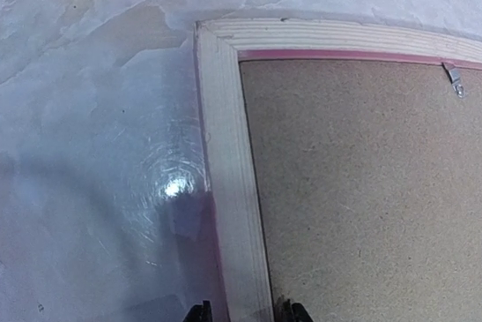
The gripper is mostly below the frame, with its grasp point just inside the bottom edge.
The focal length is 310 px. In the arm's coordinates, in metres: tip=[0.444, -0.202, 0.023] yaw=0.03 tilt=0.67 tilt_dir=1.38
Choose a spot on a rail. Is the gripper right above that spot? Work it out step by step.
Rail: pixel (225, 127)
Going straight down, the gripper lands at: (246, 317)
Offset right in the image ≈ -0.006 m
Offset up in the image ≈ 0.061 m
Image right, in the arm's axes = (cos(yaw), sin(yaw)) = (cos(0.03), sin(0.03)) = (1.000, 0.030)
Image up, in the arm's axes = (-sin(yaw), cos(yaw)) = (-0.030, 1.000)
Move = offset right · image right + offset up · image up = -0.006 · (1.000, 0.030) + 0.061 · (-0.030, 1.000) = (-0.008, 0.061) m
Goal = tip + move = (0.444, -0.202) + (-0.008, 0.061) = (0.436, -0.141) m
Length of the move = √((-0.008)² + 0.061²) = 0.062 m
Lined up (within 0.02 m)? 0.062 ≥ 0.02, so no
